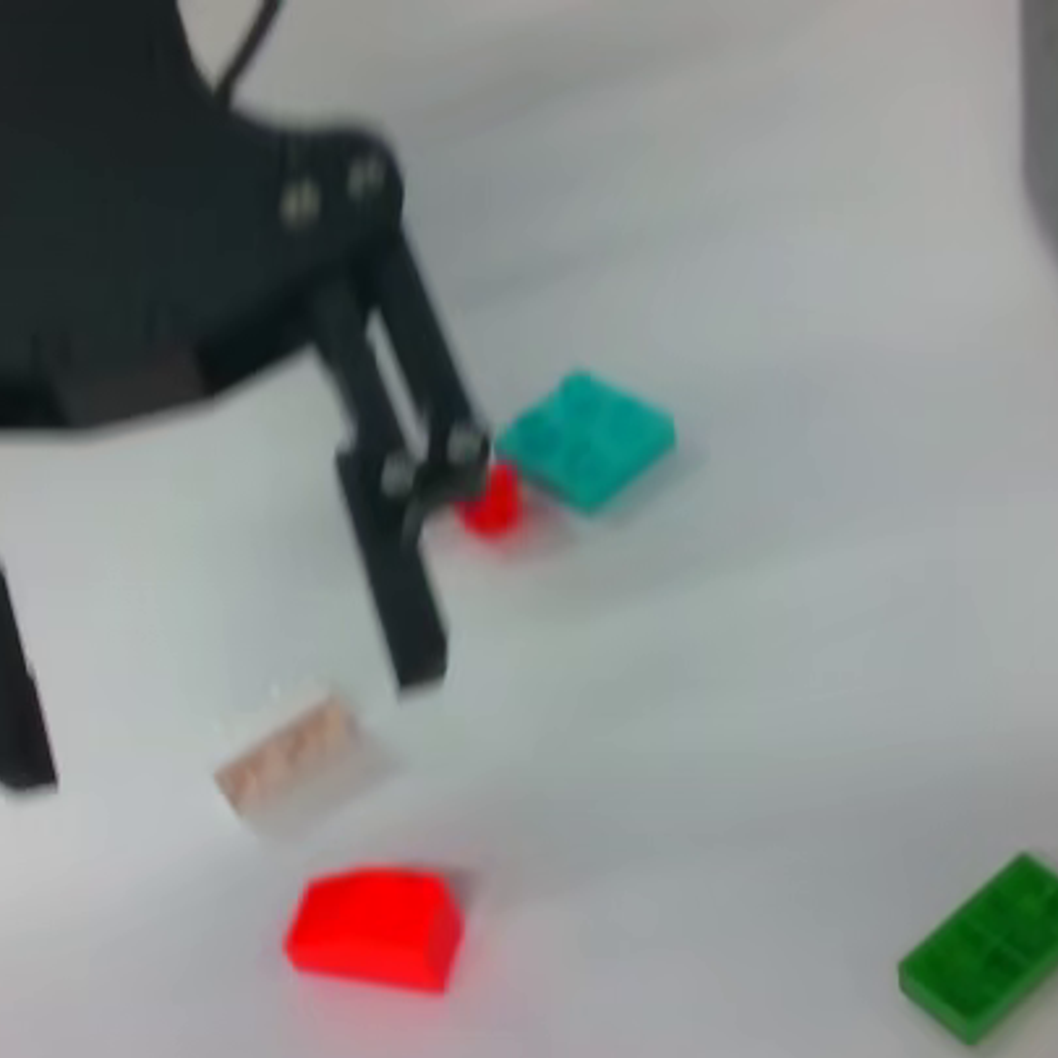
Prompt: For a two-finger grasp, how wide is the red block seen at (374,926)? Answer in metres. Digits only.
Response: 0.021

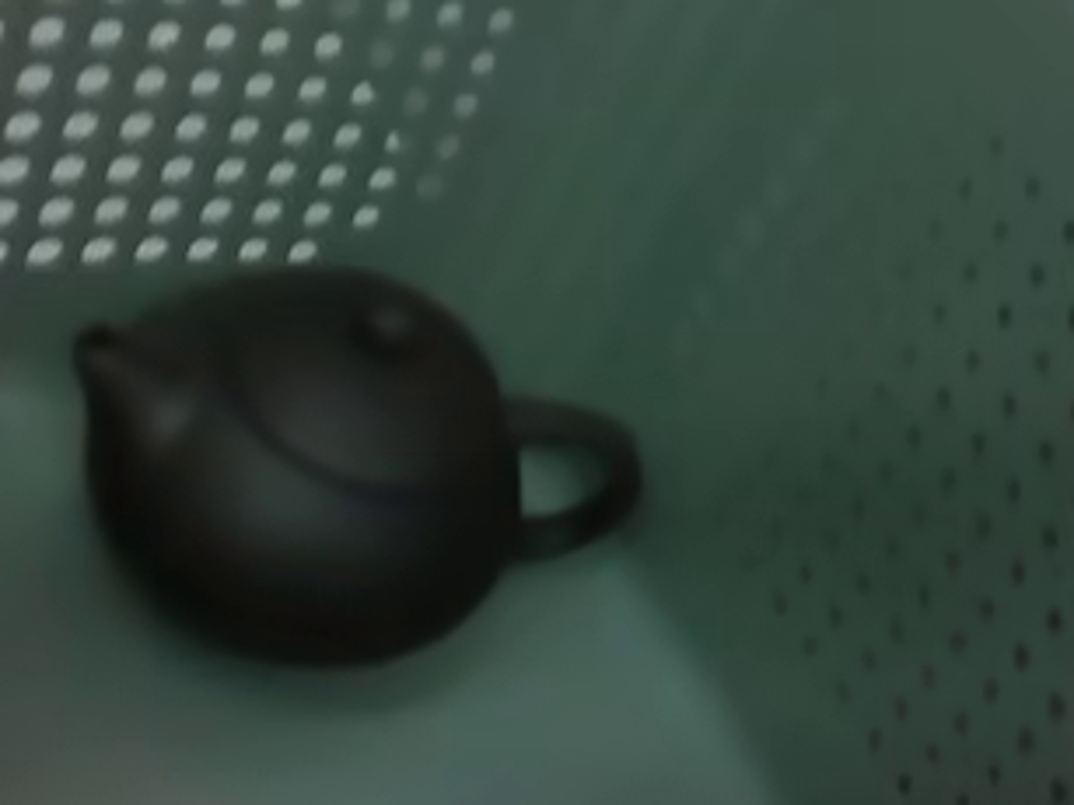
Prompt: For a two-finger grasp, how wide is the dark teapot seen at (306,442)? Answer in metres. Digits only.
Response: 0.074

